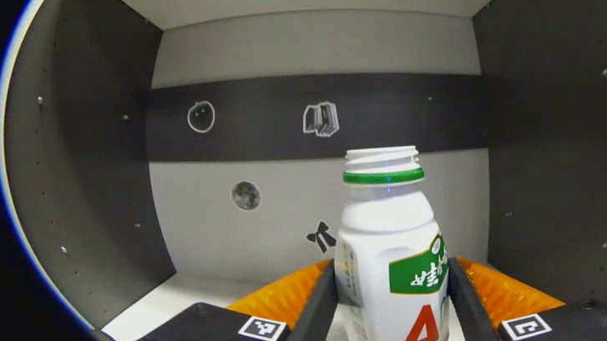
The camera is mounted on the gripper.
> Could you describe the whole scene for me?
A white bottle with a green ring around its neck and a green label is held between two gripper fingers that have orange parts and black-and-white square markers. Behind it is a box-like space with dark side walls and a light grey back wall crossed by a wide black band. A few small sticker-like pictures are on the back wall, including a round grey one that looks like a moon.
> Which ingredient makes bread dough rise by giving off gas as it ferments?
Yeast
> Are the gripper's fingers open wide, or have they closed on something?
The gripper is closed around a white plastic bottle.
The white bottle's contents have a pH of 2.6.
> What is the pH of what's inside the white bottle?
The contents of the white bottle have a pH of 2.6.
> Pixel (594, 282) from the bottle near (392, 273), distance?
0.225 metres
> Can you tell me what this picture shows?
A gripper with orange and black fingers holds a white plastic bottle in front of a grey and black panelled backdrop.
